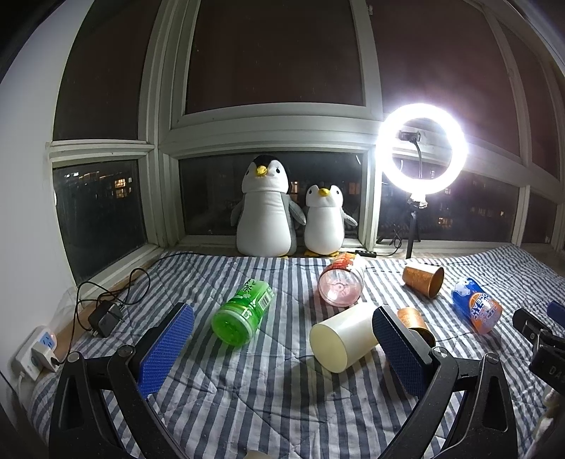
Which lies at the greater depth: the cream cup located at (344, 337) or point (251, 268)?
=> point (251, 268)
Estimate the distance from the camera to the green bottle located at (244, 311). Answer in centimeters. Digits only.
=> 30.1
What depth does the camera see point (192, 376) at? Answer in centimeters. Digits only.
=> 23.6
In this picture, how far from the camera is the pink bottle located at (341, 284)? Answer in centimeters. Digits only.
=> 38.5
